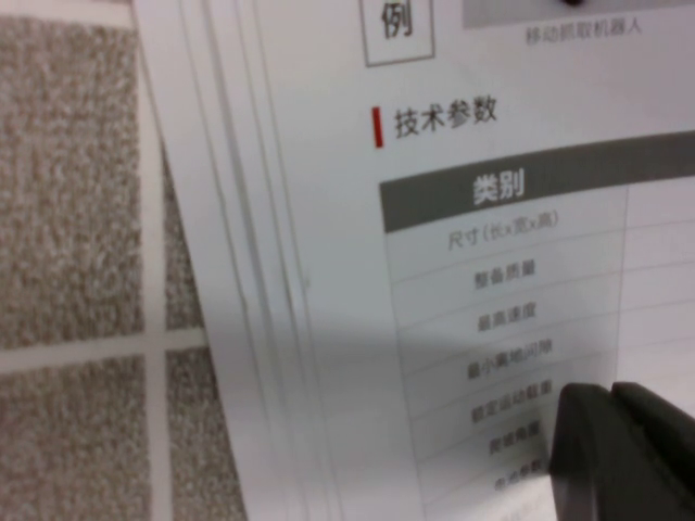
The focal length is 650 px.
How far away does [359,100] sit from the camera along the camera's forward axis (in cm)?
8.5

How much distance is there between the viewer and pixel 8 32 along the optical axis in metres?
0.073

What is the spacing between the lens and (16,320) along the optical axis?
7.8cm

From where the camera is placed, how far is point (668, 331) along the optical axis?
0.369 ft

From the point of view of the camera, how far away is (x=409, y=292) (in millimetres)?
93

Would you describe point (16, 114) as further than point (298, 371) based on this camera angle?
No

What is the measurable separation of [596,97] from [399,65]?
31 mm

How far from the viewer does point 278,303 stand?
0.092 metres

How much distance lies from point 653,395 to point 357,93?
64 millimetres

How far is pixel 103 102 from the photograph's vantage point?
0.078 meters

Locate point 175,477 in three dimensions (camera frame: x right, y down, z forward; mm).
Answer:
(-24, 29, 89)

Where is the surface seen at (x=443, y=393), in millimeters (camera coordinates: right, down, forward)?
(14, 20, 99)

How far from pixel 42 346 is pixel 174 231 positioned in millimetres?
21

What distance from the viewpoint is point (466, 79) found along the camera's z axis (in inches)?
3.51

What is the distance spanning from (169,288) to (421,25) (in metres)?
0.048

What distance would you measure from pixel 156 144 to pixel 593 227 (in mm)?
66

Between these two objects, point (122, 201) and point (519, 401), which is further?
point (519, 401)

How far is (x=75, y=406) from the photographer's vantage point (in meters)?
0.082

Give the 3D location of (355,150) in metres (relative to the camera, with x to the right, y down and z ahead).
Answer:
(0.001, -0.015, 0.086)

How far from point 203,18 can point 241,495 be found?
0.213ft
